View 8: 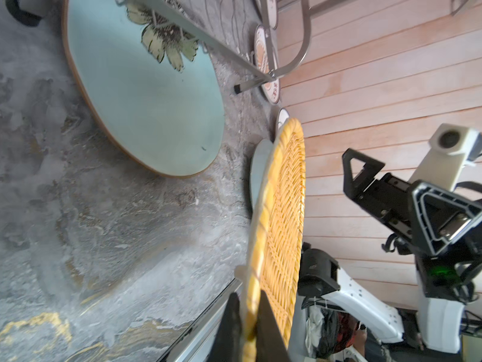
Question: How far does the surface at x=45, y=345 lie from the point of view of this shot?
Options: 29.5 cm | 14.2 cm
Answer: 14.2 cm

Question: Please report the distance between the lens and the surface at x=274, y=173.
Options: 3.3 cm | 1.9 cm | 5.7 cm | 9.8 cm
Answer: 9.8 cm

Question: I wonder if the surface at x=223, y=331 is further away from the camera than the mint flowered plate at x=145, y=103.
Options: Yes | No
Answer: No

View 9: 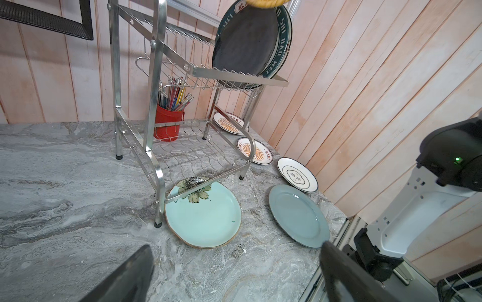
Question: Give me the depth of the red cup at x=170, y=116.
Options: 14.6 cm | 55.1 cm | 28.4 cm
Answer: 55.1 cm

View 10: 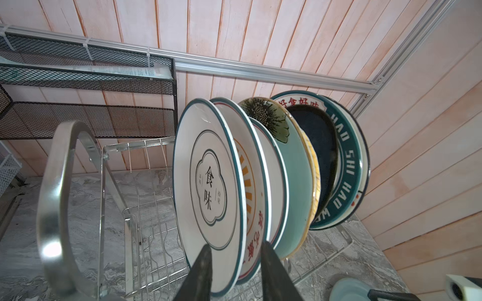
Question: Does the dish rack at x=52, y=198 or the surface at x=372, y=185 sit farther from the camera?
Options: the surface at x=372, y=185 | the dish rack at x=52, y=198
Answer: the surface at x=372, y=185

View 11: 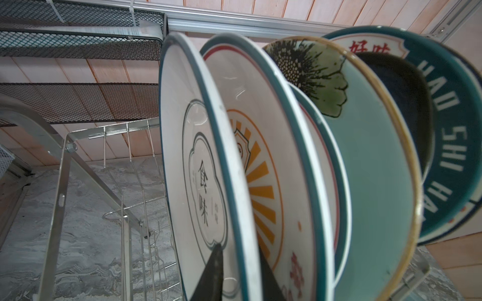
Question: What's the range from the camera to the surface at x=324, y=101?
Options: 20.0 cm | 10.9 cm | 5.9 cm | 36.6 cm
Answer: 10.9 cm

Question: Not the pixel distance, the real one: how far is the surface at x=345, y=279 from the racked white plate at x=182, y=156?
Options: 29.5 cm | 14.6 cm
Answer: 14.6 cm

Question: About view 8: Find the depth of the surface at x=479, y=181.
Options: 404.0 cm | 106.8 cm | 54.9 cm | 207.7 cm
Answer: 54.9 cm

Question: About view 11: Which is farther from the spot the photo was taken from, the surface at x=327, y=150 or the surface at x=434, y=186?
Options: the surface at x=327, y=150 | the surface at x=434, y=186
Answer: the surface at x=434, y=186

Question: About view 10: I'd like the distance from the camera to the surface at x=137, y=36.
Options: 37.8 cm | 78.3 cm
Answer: 37.8 cm

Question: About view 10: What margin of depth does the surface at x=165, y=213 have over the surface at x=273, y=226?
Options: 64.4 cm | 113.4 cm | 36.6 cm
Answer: 36.6 cm

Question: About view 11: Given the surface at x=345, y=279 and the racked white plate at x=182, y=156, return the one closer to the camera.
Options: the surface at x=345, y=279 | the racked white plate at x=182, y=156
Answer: the surface at x=345, y=279

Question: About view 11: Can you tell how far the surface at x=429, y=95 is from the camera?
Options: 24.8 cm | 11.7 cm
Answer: 11.7 cm

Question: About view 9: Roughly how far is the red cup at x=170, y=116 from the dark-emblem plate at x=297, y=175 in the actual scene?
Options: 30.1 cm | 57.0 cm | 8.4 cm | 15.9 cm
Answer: 57.0 cm

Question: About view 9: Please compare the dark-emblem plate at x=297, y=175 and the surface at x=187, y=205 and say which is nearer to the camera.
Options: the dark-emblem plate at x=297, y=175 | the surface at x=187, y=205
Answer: the surface at x=187, y=205

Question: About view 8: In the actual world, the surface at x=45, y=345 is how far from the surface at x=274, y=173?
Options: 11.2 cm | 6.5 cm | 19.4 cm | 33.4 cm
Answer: 19.4 cm

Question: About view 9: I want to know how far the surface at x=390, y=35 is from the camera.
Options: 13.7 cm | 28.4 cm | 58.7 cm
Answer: 58.7 cm

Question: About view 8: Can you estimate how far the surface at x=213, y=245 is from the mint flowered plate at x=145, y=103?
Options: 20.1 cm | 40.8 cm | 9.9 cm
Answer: 20.1 cm

